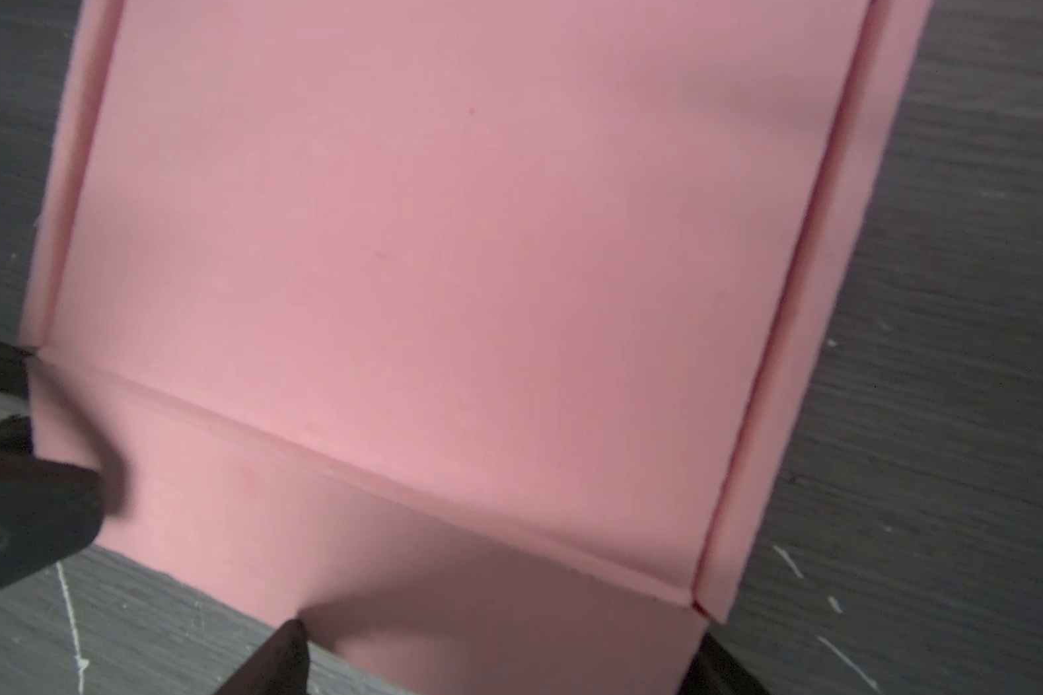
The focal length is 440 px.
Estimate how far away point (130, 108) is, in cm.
9.3
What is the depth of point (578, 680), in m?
0.079
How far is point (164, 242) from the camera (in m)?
0.092
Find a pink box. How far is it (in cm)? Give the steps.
Location: (446, 240)
Edges: (52, 158), (803, 393)
Apparent size = sqrt((803 - 52)^2 + (393 - 158)^2) = 787 px
Actual size ≈ 15.5 cm
Depth = focal length * actual size / apparent size = 440 * 15.5 / 787 = 8.7 cm
